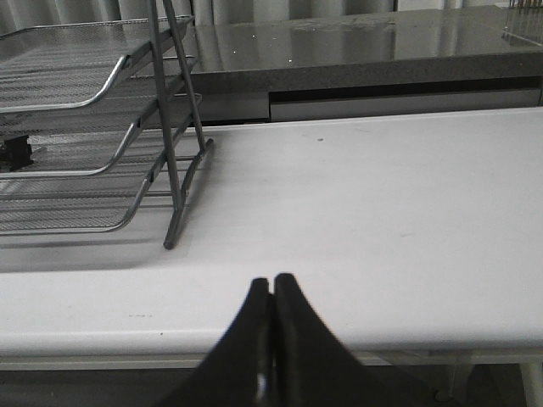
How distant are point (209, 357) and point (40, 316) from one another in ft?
1.170

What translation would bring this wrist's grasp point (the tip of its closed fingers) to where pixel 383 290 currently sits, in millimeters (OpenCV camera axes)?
(96, 52, 248)

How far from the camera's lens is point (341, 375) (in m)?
0.068

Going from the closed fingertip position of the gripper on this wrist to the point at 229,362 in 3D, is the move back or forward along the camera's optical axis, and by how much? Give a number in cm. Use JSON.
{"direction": "back", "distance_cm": 4.4}

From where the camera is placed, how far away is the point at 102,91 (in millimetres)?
350

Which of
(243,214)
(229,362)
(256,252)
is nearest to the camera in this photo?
(229,362)

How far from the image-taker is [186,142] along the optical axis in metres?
0.659

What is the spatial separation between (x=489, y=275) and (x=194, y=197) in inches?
13.19

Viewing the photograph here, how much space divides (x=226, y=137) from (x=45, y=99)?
0.340m

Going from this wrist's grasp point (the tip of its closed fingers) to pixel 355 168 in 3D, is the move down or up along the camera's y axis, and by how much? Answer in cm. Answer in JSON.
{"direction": "up", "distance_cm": 6.7}

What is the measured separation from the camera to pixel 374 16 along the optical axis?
44.40 inches

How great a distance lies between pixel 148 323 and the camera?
13.83 inches

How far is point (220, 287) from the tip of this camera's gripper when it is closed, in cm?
27.6

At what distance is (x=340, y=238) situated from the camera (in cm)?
43.3

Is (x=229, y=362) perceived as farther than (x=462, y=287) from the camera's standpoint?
No

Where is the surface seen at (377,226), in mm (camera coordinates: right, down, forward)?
(116, 35, 446)

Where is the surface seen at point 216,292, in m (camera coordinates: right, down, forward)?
(-0.047, 0.089, 0.378)

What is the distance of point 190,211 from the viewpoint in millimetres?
501

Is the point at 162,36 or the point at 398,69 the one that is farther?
the point at 398,69

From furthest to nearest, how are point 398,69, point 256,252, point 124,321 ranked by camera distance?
point 398,69
point 256,252
point 124,321

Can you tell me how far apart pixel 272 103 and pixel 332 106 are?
0.338 ft

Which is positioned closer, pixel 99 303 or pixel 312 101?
pixel 99 303

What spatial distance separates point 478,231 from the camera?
426 millimetres

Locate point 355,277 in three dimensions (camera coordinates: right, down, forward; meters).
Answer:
(0.079, 0.076, 0.381)

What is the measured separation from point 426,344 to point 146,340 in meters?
0.221

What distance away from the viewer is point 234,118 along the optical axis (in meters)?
0.744

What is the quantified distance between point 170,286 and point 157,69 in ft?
0.725
